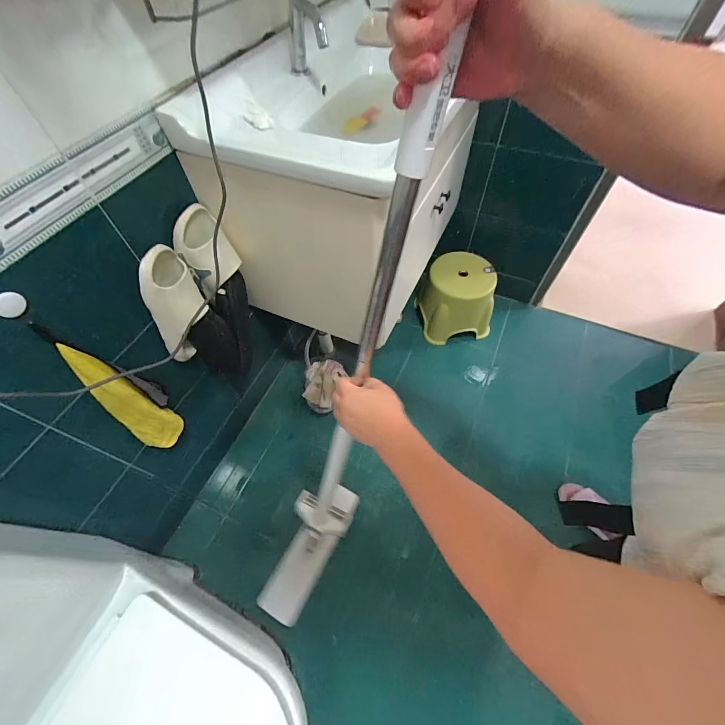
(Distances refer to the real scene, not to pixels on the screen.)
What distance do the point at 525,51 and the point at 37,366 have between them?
0.776 m

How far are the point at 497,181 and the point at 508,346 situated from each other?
2.231ft

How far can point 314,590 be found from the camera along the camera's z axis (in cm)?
108.0

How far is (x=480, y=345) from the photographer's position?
5.055 feet

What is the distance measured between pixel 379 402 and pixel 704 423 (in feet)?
0.969

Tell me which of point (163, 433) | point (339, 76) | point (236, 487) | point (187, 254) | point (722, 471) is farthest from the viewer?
point (236, 487)

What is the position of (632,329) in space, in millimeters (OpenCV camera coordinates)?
(1311, -160, 1671)

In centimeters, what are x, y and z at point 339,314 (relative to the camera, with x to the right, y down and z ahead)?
(-7.0, -14.6, 105.3)

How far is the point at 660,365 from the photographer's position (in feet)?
4.748

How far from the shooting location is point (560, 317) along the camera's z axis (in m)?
1.573

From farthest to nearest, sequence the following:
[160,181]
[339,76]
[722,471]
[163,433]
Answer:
[339,76] > [163,433] > [160,181] > [722,471]

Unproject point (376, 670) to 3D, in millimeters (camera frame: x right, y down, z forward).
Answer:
(42, 927, 1036)

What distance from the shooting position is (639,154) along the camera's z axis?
0.297m

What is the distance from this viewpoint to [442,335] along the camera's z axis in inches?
58.24

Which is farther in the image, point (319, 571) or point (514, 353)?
point (514, 353)

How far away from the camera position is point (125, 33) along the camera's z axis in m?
0.552

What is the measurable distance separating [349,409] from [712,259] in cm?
185.3

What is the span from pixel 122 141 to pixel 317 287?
1.667ft

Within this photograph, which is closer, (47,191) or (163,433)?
(47,191)

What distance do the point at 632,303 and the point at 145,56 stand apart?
1929 mm

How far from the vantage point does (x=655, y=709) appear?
16.4 centimetres

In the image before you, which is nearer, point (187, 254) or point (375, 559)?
point (187, 254)

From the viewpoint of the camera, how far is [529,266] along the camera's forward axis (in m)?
1.528
